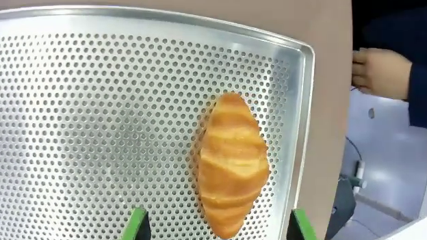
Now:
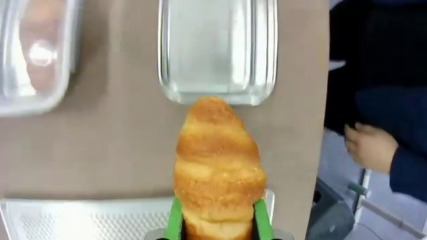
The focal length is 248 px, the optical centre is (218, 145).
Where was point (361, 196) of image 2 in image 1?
[355, 189]
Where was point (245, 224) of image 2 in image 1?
moved
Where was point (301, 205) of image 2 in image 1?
[341, 86]
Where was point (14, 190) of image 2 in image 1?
out of view
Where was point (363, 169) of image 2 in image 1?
[357, 161]
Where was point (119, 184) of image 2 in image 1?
out of view
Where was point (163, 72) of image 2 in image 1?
out of view
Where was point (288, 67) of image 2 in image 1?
out of view
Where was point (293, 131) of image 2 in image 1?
out of view
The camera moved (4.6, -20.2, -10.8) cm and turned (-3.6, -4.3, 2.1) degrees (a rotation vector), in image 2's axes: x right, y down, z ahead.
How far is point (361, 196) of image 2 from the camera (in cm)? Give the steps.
In image 1: (355, 189)
Lens distortion: too large to triangulate
Estimated depth ≈ 162.8 cm
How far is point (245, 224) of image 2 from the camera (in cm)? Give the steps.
In image 1: it moved, so can't triangulate
Estimated depth ≈ 12.3 cm
